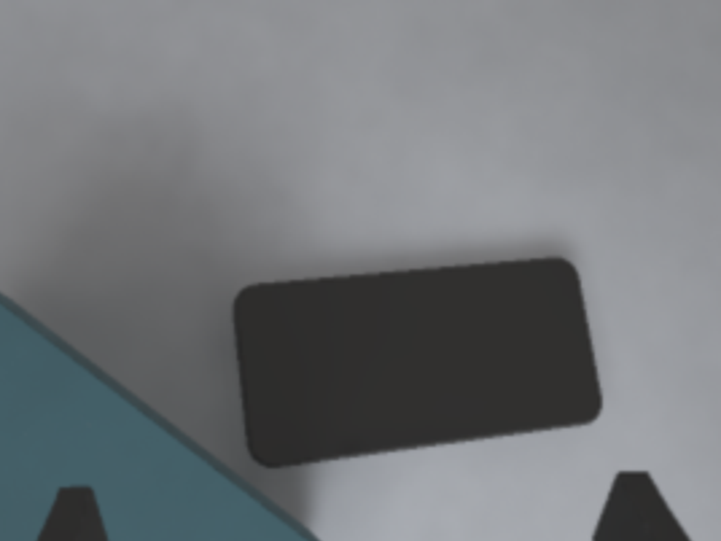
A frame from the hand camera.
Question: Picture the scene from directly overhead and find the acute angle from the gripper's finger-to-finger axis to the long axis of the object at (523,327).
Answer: Approximately 6°

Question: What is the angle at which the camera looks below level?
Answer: Approximately 71°

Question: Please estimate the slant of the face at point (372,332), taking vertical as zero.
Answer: Approximately 90°

